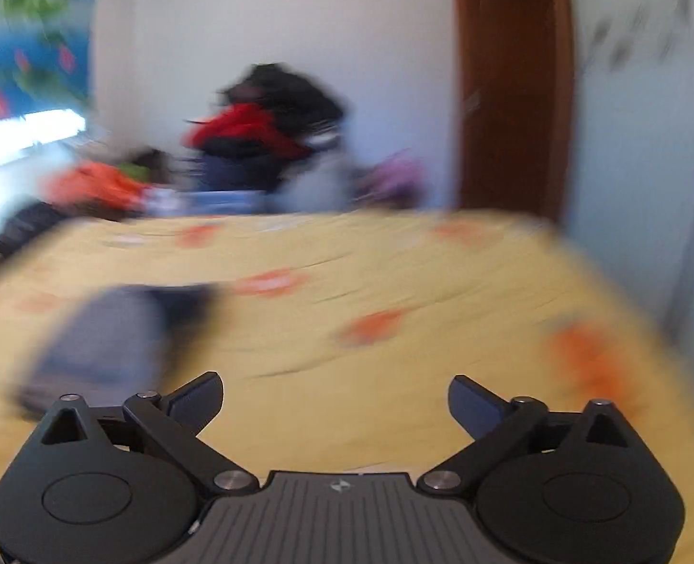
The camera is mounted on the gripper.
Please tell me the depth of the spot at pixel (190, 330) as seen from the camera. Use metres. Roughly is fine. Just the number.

0.4

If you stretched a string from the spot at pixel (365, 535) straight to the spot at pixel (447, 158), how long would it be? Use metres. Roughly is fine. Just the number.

2.6

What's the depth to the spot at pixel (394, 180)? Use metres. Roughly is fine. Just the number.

2.2

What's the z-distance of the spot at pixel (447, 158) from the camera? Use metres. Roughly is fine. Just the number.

2.3

